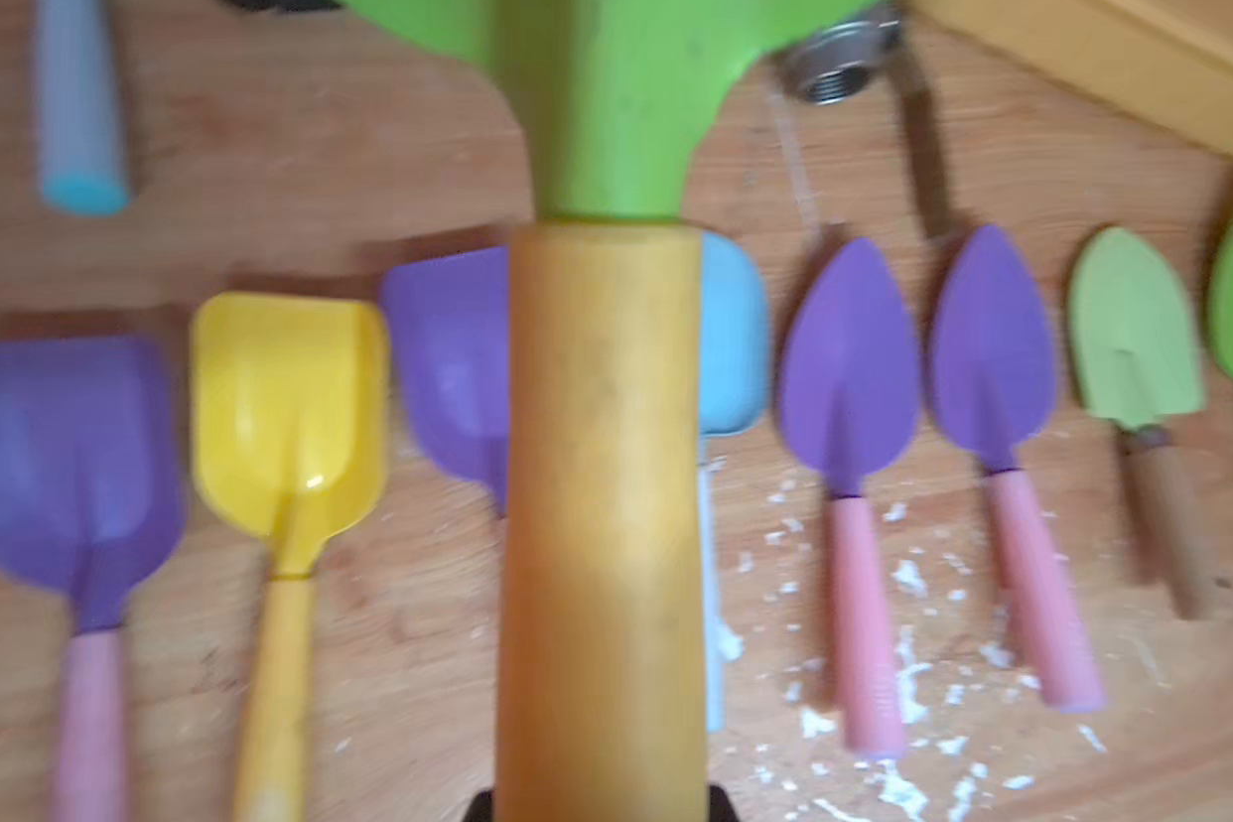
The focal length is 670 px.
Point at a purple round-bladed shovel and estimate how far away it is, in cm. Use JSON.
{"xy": [852, 354], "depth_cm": 31.6}
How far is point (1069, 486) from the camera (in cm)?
34.4
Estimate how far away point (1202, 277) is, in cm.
37.1
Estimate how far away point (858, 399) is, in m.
0.316
